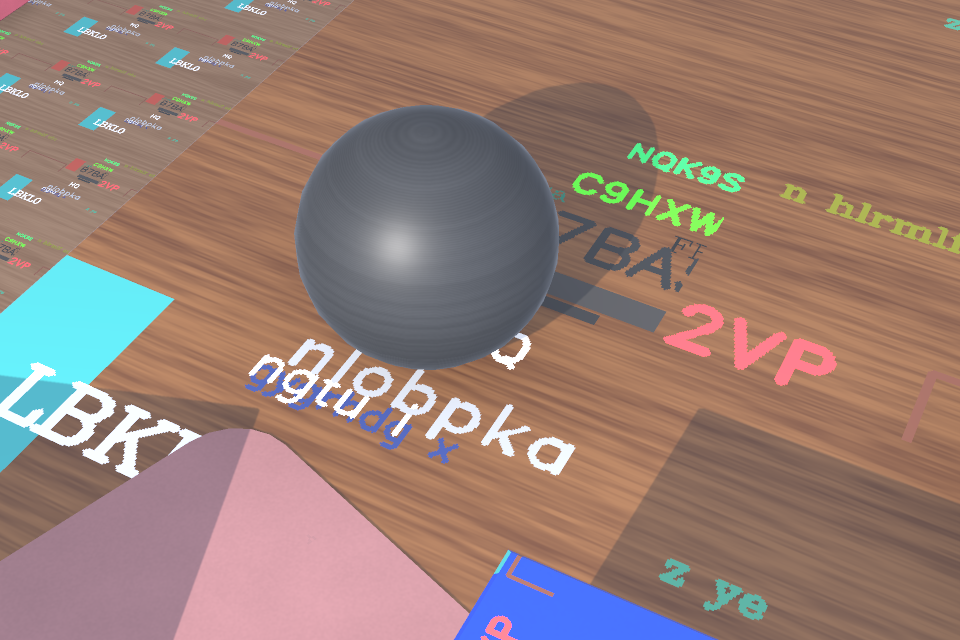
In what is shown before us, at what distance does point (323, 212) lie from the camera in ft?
0.881

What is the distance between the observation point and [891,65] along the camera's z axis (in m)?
0.387

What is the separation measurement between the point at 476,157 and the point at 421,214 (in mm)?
17

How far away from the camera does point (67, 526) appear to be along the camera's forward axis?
0.267 meters

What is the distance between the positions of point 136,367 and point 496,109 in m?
0.128

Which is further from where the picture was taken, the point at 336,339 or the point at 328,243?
the point at 336,339

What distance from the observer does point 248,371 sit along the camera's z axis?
11.75 inches

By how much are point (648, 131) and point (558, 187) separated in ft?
0.116

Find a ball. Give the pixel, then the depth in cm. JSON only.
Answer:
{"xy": [427, 237], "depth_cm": 26.0}

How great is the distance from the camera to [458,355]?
0.276m

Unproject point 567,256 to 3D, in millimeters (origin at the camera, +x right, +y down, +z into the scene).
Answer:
(21, -16, 327)

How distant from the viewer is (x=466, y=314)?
10.49 inches

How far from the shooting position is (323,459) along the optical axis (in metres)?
0.281

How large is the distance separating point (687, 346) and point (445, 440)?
6.2cm

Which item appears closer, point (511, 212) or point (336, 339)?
point (511, 212)

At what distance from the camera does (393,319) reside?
0.875 ft

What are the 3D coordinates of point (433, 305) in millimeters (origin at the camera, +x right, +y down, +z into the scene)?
(-9, -3, 264)

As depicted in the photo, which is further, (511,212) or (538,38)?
(538,38)
